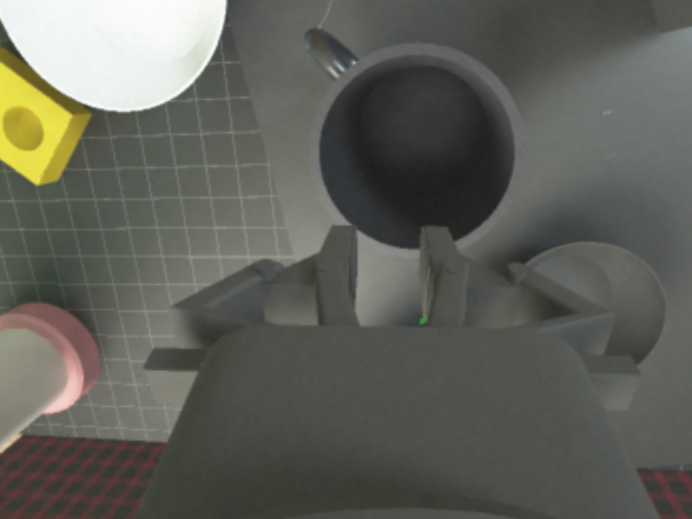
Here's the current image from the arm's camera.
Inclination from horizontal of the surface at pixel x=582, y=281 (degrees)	0 deg
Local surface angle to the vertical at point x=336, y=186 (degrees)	0 deg
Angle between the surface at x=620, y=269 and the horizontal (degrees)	53 deg
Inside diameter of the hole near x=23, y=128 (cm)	3.0 cm
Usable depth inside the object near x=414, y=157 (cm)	10.3 cm
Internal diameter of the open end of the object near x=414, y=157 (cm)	8.3 cm
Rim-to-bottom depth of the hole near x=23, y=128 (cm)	1.4 cm
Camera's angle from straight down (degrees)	24 deg
